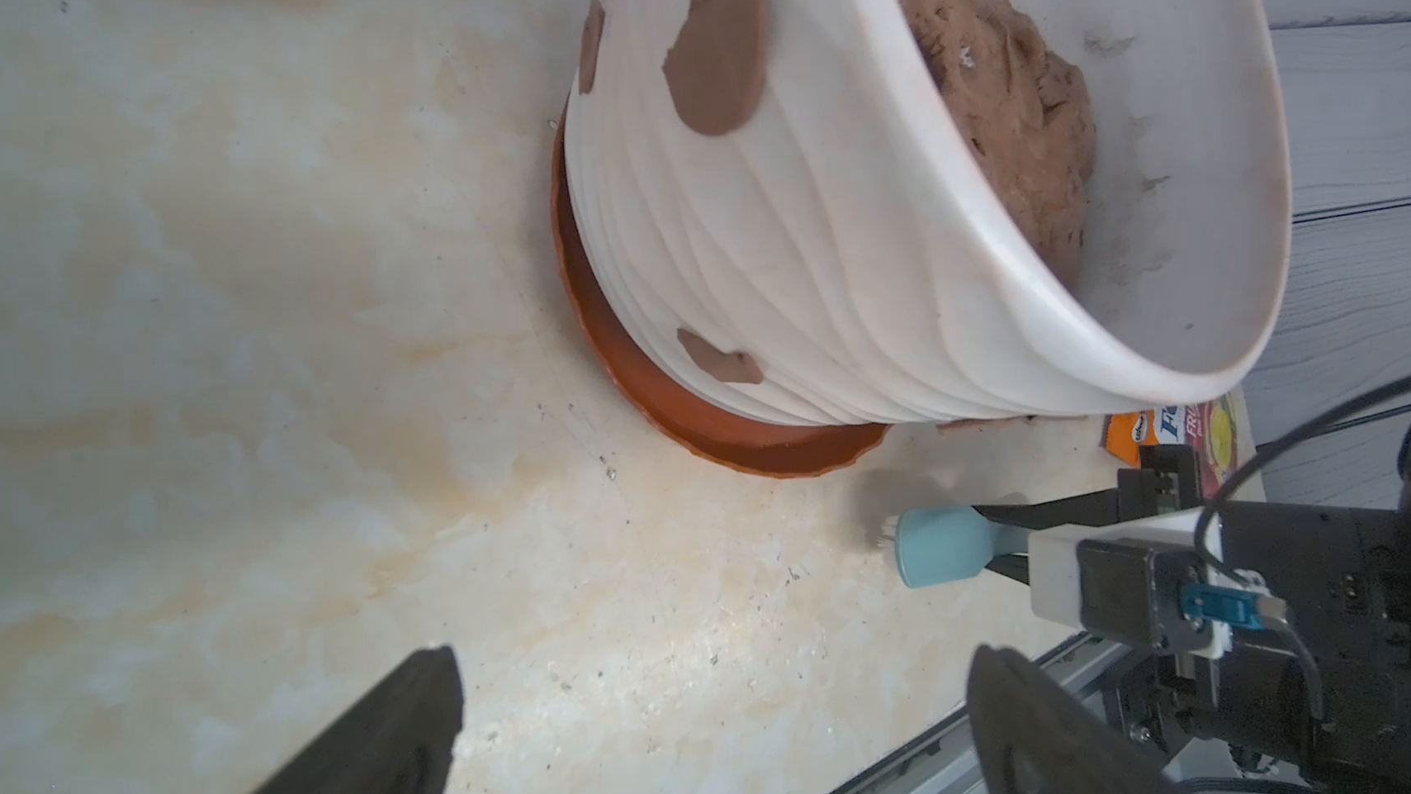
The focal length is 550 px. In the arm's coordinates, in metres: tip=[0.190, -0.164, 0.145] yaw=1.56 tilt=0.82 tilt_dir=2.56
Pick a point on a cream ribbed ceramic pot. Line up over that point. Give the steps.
Cream ribbed ceramic pot: pixel (786, 211)
Where the gripper would land: (513, 548)
Offset right in the image ≈ 0.020 m
Offset up in the image ≈ 0.079 m
Image right, in the arm's axes = (cos(yaw), sin(yaw)) = (cos(1.56), sin(1.56)) = (0.011, 1.000)
Image up, in the arm's axes = (-sin(yaw), cos(yaw)) = (-1.000, 0.011)
Move = offset right * image right + offset up * image up = 0.020 * (0.011, 1.000) + 0.079 * (-1.000, 0.011) = (-0.079, 0.021) m
Target = tip + move = (0.190, -0.164) + (-0.079, 0.021) = (0.111, -0.143) m
Length of the move = sqrt((-0.079)^2 + 0.021^2) = 0.082 m
Lined up before moving (within 0.02 m)? 0.082 >= 0.02, so no
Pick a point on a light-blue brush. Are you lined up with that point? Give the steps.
Light-blue brush: pixel (938, 548)
Where the gripper would land: (513, 548)
Offset right in the image ≈ 0.208 m
Offset up in the image ≈ -0.011 m
Image right, in the arm's axes = (cos(yaw), sin(yaw)) = (cos(1.56), sin(1.56)) = (0.011, 1.000)
Image up, in the arm's axes = (-sin(yaw), cos(yaw)) = (-1.000, 0.011)
Move = offset right * image right + offset up * image up = 0.208 * (0.011, 1.000) + (-0.011) * (-1.000, 0.011) = (0.013, 0.208) m
Target = tip + move = (0.190, -0.164) + (0.013, 0.208) = (0.203, 0.044) m
Length of the move = sqrt(0.013^2 + 0.208^2) = 0.208 m
Lined up (within 0.02 m)? 0.208 >= 0.02, so no
